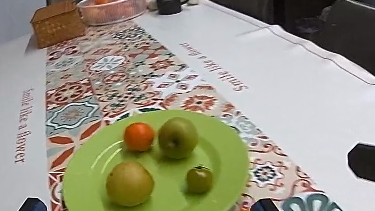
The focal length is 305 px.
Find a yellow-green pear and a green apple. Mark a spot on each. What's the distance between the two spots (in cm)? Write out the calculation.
Yellow-green pear: at (130, 183), depth ≈ 29.7 cm
Green apple: at (178, 137), depth ≈ 35.3 cm
Offset across the image ≈ 6.8 cm
Depth offset = 35.3 - 29.7 = 5.6 cm
Straight-line distance = √(offset across the image² + depth offset²) = √(6.8² + 5.6²) = 8.8 cm
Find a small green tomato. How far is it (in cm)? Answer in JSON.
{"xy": [199, 179], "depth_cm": 31.3}
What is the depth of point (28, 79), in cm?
72.4
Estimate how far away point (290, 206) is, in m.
0.288
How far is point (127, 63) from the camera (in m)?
0.672
